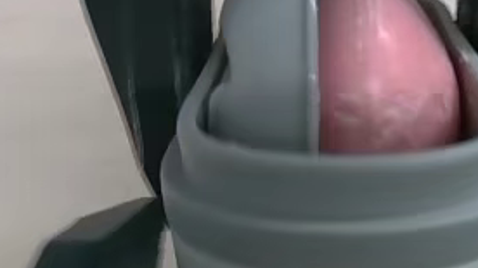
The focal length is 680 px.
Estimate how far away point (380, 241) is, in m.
0.066
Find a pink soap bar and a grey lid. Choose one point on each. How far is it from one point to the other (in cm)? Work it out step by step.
Pink soap bar: pixel (388, 89), depth ≈ 7.3 cm
Grey lid: pixel (262, 106), depth ≈ 7.5 cm
Gap in the image plane ≈ 1.4 cm
Depth gap = 7.5 - 7.3 = 0.2 cm
Distance = √(gap in the image plane² + depth gap²) = √(1.4² + 0.2²) = 1.4 cm
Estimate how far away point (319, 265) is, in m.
0.066
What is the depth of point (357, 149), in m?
0.072
